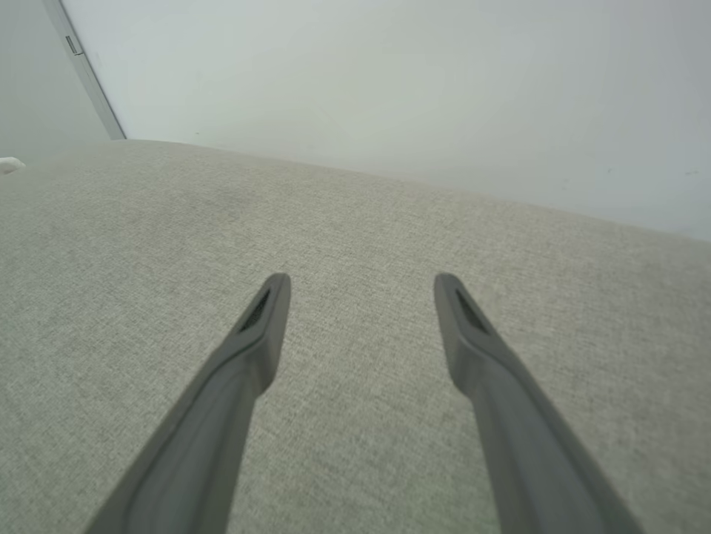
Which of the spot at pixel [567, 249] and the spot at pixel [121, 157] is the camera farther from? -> the spot at pixel [121, 157]
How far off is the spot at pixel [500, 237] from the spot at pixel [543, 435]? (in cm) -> 19.7cm
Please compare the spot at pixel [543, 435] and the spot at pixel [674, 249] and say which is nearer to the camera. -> the spot at pixel [543, 435]
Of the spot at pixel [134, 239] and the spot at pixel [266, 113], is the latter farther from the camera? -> yes
